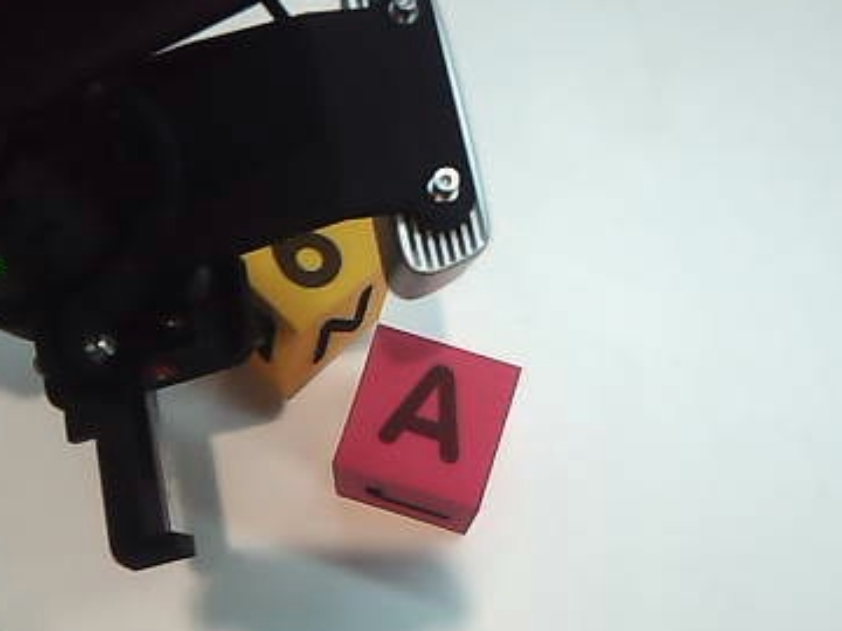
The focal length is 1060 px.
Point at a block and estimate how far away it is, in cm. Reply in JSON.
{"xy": [431, 407], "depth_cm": 34.7}
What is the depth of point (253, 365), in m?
0.39
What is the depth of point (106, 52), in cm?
16.5
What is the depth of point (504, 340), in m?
0.41
